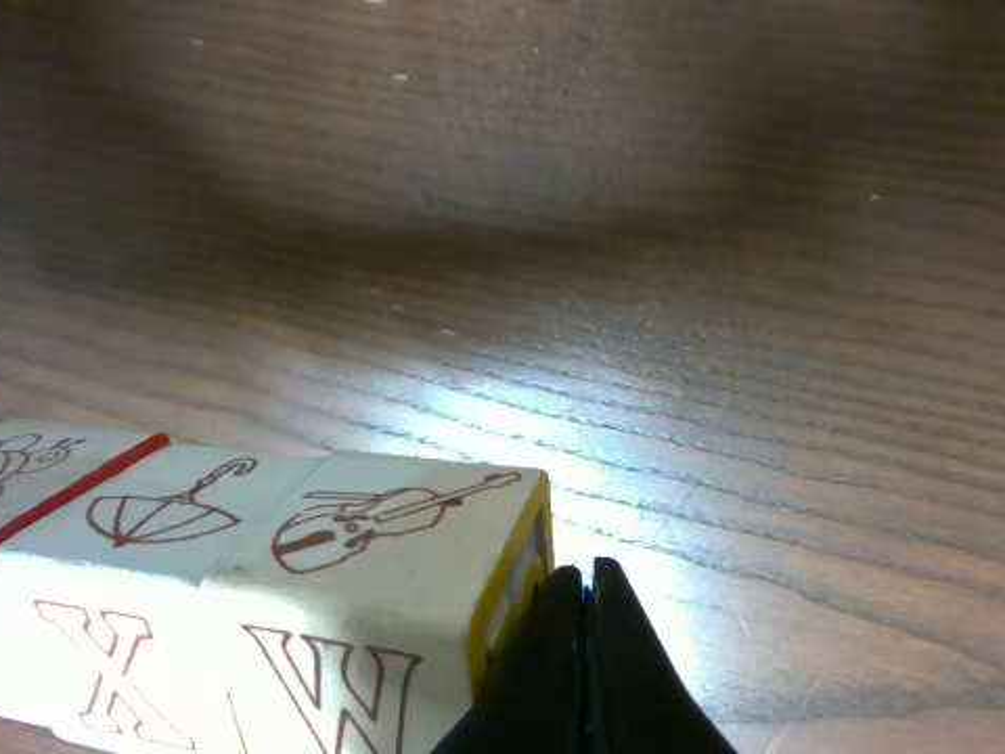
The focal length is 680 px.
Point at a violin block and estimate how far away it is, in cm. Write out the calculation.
Pixel: (369, 589)
Opposite edges: (208, 603), (524, 603)
Apparent size = 524 - 208 = 316 px
True size: about 3.7 cm
Depth = focal length * true size / apparent size = 680 * 3.7 / 316 = 8.0 cm
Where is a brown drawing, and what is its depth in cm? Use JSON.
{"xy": [373, 723], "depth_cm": 8.0}
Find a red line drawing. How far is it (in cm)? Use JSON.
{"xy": [369, 516], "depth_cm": 9.0}
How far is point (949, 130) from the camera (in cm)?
13.8
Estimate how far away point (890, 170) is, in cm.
14.1
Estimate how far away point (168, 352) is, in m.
0.17
